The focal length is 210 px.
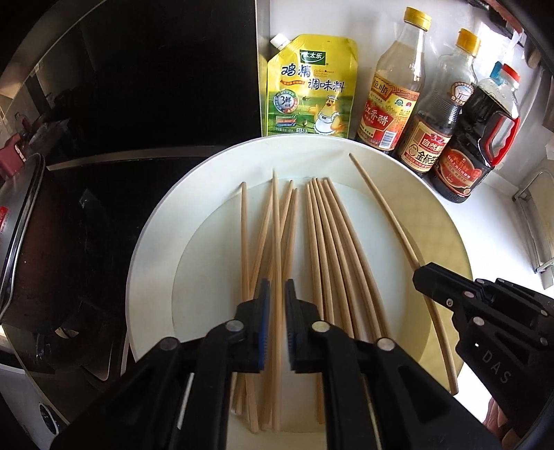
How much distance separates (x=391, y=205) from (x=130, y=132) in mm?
404

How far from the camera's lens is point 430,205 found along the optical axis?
172 millimetres

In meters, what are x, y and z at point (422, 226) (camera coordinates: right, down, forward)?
(0.157, -0.006, 0.188)

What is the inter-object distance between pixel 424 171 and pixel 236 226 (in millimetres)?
288

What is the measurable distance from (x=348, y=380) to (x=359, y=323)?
0.413 feet

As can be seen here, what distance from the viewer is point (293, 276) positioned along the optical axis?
0.604 ft

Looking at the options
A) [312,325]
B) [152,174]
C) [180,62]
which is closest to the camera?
[312,325]

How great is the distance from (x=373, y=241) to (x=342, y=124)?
0.185m

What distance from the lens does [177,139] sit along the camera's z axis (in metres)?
0.279

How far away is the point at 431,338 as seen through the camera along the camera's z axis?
0.489 feet

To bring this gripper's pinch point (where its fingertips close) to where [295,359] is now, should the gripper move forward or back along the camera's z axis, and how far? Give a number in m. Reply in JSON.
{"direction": "back", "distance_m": 0.064}

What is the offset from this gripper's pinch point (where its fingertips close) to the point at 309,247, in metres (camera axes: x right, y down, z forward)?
(0.031, -0.020, 0.068)

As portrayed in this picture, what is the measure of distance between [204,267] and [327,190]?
5.95 inches

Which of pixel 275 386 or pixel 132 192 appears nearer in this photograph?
pixel 275 386

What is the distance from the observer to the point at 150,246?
149 mm

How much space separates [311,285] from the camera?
18.1 cm

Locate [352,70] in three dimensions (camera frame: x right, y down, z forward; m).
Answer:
(0.104, -0.222, 0.214)

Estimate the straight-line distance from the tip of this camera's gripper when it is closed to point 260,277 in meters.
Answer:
0.052

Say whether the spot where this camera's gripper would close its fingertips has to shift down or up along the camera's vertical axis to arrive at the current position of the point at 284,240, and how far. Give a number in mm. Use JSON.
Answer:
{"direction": "up", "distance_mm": 27}

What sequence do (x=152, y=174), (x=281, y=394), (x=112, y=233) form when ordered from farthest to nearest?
(x=152, y=174), (x=112, y=233), (x=281, y=394)

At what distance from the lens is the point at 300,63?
0.218m

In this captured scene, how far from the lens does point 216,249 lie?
0.652 feet

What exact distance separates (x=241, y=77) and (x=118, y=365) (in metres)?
0.345

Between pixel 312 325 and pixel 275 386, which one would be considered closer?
pixel 312 325

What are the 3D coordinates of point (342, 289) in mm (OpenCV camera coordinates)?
(57, 50, 175)

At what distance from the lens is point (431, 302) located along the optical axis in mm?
117

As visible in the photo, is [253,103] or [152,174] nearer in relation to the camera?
[253,103]
